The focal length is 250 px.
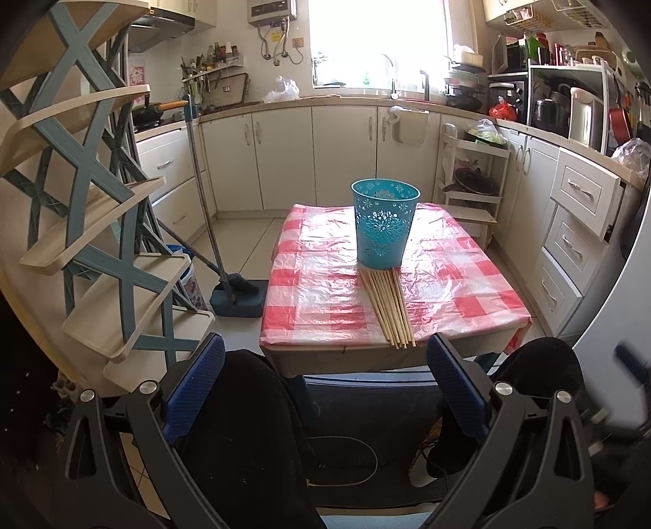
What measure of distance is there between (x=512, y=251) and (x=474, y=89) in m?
1.17

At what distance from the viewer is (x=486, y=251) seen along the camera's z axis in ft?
4.37

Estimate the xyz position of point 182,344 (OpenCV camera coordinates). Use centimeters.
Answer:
(-28.2, 16.0, 42.7)

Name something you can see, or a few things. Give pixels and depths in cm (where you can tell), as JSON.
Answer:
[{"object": "red-and-white checked cloth", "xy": [325, 280], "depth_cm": 50.9}, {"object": "teal perforated cup", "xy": [385, 225], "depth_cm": 46.6}, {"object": "blue-and-cream tiered rack", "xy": [94, 212]}]

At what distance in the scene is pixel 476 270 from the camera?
0.51m

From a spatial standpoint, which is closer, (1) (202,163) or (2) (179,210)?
(2) (179,210)

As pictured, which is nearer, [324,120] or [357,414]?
[357,414]

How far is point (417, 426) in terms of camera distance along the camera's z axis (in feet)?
2.00

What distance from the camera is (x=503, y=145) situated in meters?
1.02

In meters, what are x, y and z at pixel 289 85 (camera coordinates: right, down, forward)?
(-0.233, -1.235, 1.395)

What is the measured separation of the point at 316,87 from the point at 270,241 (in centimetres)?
132.0

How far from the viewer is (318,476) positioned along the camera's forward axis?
50.6 cm

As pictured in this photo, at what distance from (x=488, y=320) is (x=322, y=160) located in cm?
136.6

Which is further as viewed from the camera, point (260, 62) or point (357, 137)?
point (260, 62)

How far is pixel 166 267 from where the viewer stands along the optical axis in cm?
43.5

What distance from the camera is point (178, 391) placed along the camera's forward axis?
66mm

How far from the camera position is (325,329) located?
40.1 cm

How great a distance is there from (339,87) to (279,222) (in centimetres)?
121.3
